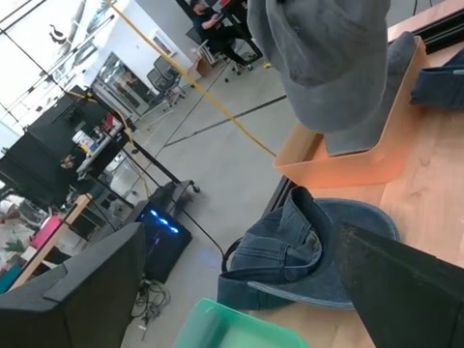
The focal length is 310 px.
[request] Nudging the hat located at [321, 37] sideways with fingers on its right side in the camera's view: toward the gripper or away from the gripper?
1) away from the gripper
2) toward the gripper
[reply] 2) toward the gripper
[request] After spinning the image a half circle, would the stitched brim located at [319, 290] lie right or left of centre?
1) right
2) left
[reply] 2) left
